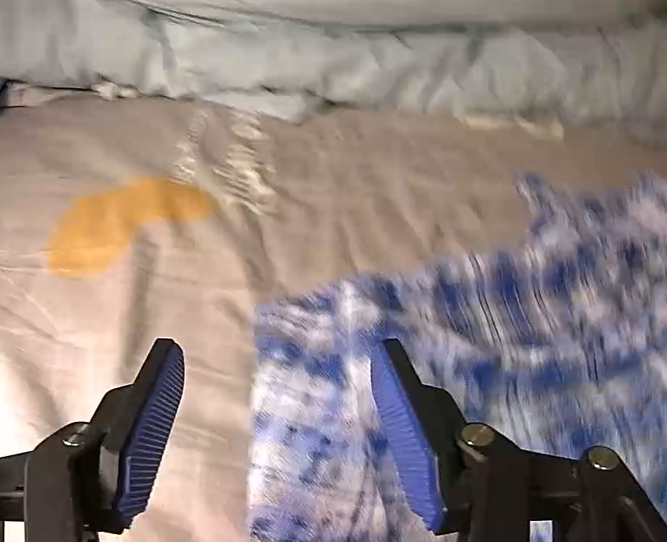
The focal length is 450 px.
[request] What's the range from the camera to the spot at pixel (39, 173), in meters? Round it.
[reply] 0.35 meters
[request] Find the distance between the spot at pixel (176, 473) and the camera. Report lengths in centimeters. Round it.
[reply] 17 centimeters
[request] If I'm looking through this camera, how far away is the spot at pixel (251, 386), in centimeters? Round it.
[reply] 21 centimeters
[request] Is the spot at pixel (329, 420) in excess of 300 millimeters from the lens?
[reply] no
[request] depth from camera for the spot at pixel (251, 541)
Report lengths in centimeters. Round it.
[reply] 15 centimeters
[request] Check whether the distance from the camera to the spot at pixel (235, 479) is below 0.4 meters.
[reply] yes
